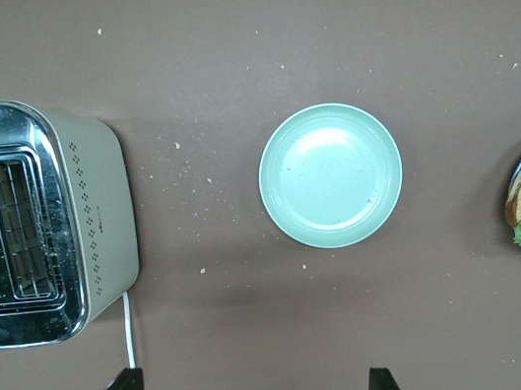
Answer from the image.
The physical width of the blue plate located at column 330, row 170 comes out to 19.7 centimetres.
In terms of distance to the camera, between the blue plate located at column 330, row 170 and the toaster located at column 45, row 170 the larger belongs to the blue plate.
